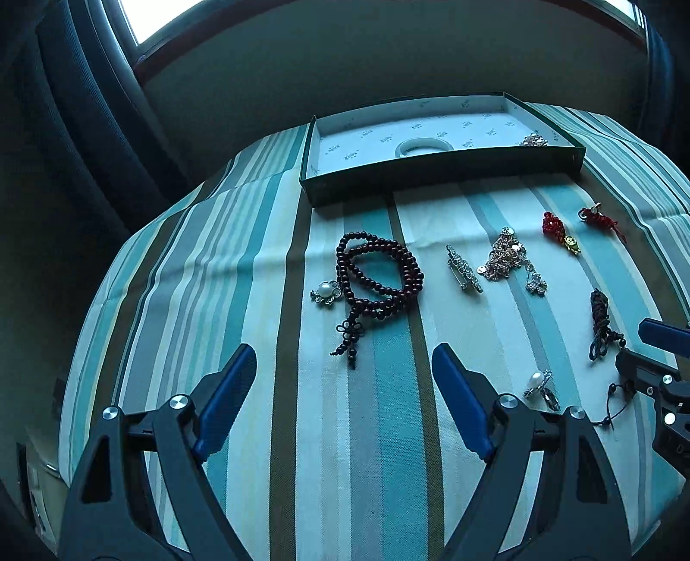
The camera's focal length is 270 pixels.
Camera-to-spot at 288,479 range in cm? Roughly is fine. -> The spot at 288,479 sits about 12 cm away.
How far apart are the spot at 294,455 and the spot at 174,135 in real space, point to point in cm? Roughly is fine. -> Somewhere around 93 cm.
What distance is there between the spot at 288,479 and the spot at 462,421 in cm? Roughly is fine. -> Best guess: 10 cm.
